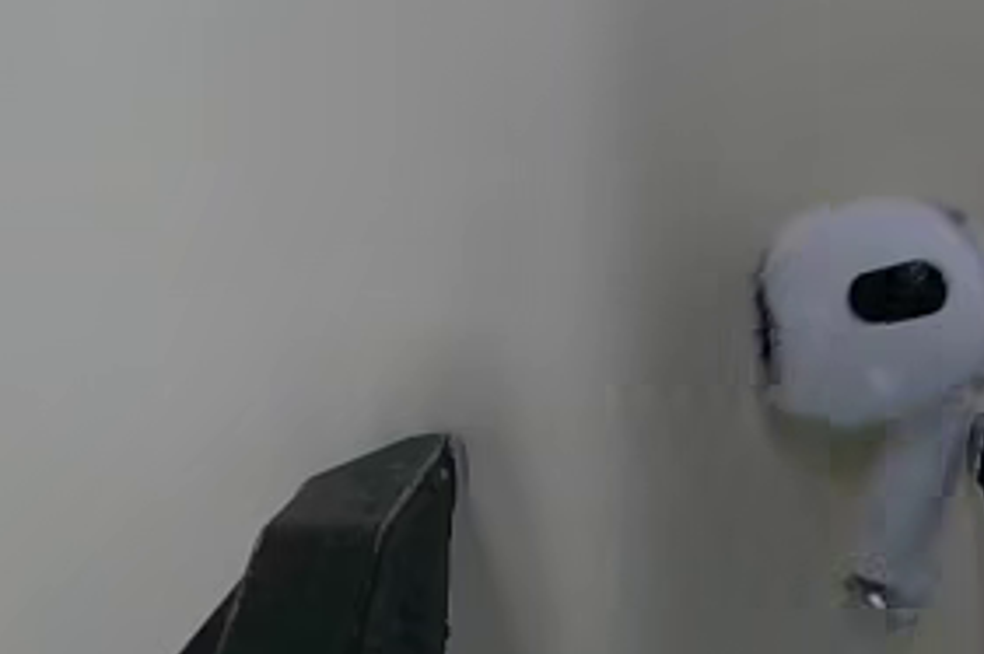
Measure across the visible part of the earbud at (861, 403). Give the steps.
Real span ≈ 1.7 cm
Endpoints: (764, 384), (974, 426)
Span in the image = √((974 - 764)² + (426 - 384)²) = 214 px
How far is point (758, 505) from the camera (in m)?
0.105
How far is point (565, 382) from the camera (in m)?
0.104
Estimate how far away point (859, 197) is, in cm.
10.0
